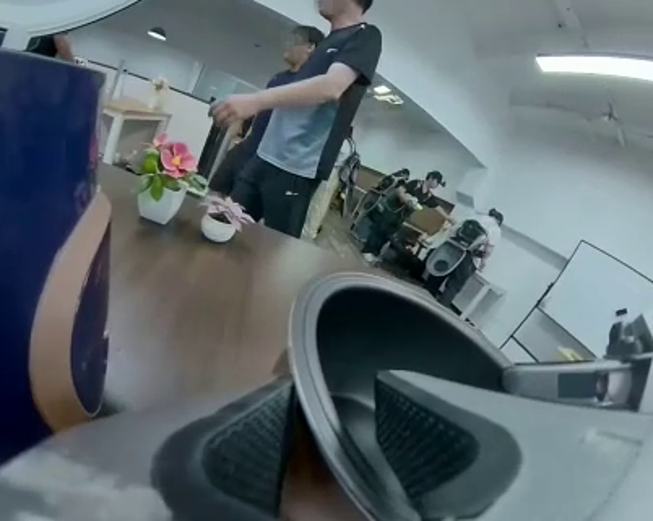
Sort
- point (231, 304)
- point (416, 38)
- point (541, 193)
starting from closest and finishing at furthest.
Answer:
point (231, 304) < point (416, 38) < point (541, 193)

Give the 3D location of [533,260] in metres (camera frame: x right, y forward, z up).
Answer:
(2.492, 2.430, -0.019)

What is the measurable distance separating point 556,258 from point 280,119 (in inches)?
123.80

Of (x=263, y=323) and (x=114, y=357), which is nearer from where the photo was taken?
(x=114, y=357)

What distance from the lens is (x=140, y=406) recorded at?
0.493 ft

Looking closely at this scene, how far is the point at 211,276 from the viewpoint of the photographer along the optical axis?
339mm

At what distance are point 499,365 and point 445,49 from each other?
3.597m

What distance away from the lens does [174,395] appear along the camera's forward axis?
17.5cm

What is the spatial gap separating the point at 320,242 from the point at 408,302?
3.015m

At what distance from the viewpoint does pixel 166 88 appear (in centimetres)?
173.4

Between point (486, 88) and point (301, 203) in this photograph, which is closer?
point (301, 203)

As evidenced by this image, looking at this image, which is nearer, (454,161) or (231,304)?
(231,304)

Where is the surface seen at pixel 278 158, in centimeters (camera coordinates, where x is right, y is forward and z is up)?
(-19.6, 93.9, 41.6)

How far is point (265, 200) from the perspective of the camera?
3.398ft

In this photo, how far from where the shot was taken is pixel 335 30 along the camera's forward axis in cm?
79.4

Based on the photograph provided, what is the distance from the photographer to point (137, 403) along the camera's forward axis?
0.151 metres

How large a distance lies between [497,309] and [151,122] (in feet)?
14.420

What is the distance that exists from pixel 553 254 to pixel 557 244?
0.130m

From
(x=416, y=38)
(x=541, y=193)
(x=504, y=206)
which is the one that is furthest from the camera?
(x=504, y=206)

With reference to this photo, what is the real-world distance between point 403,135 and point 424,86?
98.43 inches

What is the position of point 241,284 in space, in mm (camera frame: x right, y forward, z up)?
(-129, 360, -38)

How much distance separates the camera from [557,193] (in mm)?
2246

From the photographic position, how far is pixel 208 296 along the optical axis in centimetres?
30.4
